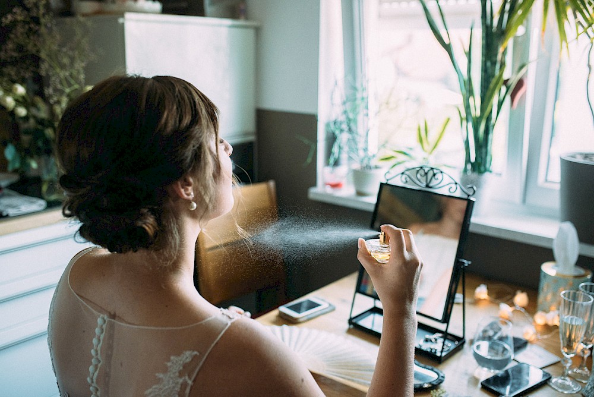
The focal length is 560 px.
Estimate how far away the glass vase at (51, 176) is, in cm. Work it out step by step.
Opposite edges: (44, 156), (55, 202)
Real size across the line of sight ≈ 20.8 cm
Size in pixels = √((55 - 44)² + (202 - 156)²) = 47 px
Distance = focal length · real size / size in pixels = 560 · 20.8 / 47 = 247.8 cm
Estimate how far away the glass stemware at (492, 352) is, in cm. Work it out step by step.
Opposite edges: (488, 317), (488, 377)
Real size across the line of sight ≈ 16.2 cm
Size in pixels = 377 - 317 = 60 px
Distance = focal length · real size / size in pixels = 560 · 16.2 / 60 = 151.2 cm
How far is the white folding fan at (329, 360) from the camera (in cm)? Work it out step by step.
Opposite edges: (269, 328), (375, 361)
Real size across the line of sight ≈ 30.5 cm
Size in pixels = √((375 - 269)² + (361 - 328)²) = 111 px
Distance = focal length · real size / size in pixels = 560 · 30.5 / 111 = 153.9 cm
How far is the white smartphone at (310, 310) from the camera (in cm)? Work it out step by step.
Opposite edges: (281, 317), (326, 301)
Real size across the line of sight ≈ 15.4 cm
Size in pixels = √((326 - 281)² + (317 - 301)²) = 48 px
Distance = focal length · real size / size in pixels = 560 · 15.4 / 48 = 179.7 cm
